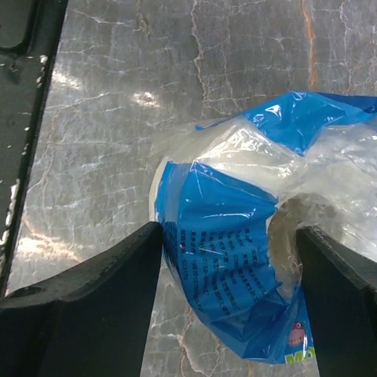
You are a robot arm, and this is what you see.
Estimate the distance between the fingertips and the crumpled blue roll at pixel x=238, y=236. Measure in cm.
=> 2.6 cm.
